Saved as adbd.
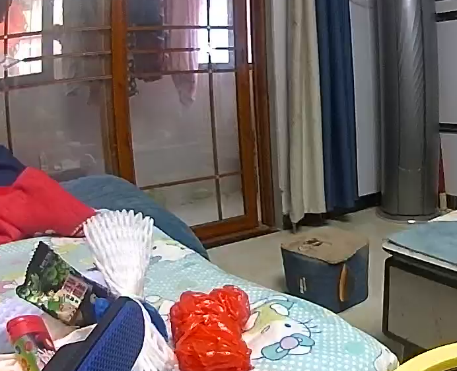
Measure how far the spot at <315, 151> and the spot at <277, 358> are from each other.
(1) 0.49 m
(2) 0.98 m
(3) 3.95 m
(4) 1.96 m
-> (4) 1.96 m
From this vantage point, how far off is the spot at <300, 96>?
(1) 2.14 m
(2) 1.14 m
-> (1) 2.14 m
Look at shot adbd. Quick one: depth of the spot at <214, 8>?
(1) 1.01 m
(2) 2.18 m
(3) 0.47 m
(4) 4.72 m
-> (2) 2.18 m
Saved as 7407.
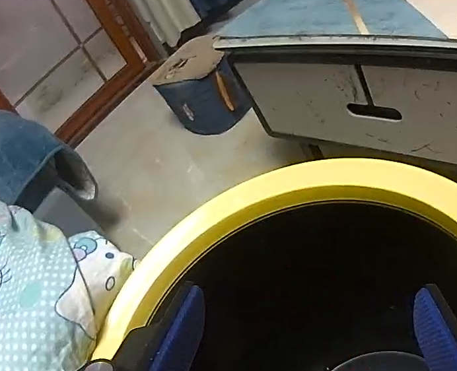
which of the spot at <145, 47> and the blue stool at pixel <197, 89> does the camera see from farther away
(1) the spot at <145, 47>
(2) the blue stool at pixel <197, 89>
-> (1) the spot at <145, 47>
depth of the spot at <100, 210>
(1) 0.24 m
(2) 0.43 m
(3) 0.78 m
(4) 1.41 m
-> (4) 1.41 m
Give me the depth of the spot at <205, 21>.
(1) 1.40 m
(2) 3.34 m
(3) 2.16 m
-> (3) 2.16 m
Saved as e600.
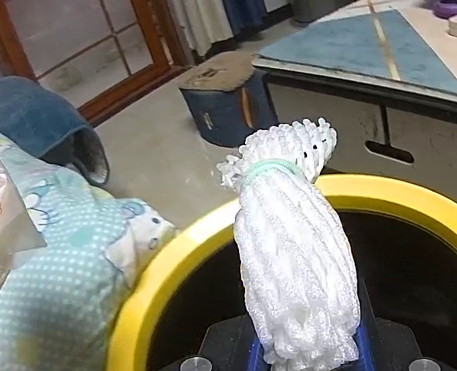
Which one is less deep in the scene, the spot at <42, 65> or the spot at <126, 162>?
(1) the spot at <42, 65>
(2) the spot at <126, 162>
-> (2) the spot at <126, 162>
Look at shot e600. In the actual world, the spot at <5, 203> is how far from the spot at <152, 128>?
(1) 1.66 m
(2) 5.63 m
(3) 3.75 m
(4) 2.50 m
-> (1) 1.66 m
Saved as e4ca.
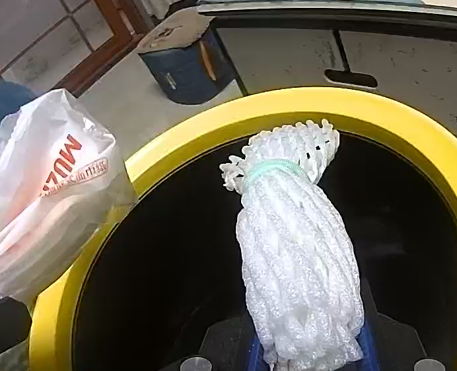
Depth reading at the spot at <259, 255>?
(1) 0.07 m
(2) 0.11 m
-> (2) 0.11 m
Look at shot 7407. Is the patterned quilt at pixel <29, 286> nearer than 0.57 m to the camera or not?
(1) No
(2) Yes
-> (2) Yes
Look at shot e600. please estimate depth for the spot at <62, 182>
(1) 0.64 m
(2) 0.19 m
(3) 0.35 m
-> (3) 0.35 m
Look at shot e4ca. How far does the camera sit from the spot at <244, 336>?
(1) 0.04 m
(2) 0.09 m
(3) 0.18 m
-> (2) 0.09 m
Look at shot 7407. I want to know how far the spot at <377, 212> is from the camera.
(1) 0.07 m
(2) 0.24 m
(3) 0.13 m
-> (2) 0.24 m
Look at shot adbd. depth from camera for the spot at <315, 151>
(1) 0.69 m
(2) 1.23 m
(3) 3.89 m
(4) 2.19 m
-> (4) 2.19 m
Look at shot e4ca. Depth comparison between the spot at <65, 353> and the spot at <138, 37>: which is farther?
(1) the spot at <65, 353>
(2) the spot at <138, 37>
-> (2) the spot at <138, 37>
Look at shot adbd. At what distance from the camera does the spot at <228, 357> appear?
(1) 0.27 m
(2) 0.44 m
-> (1) 0.27 m
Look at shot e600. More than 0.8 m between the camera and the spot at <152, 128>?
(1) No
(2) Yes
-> (2) Yes
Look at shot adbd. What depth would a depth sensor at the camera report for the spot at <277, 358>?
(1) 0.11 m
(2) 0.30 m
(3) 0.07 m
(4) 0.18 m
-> (2) 0.30 m
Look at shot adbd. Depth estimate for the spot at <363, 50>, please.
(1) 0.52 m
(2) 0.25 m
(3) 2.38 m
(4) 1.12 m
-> (3) 2.38 m
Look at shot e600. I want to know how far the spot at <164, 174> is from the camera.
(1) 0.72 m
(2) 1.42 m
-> (2) 1.42 m
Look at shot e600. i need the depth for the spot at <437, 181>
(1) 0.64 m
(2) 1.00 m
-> (1) 0.64 m
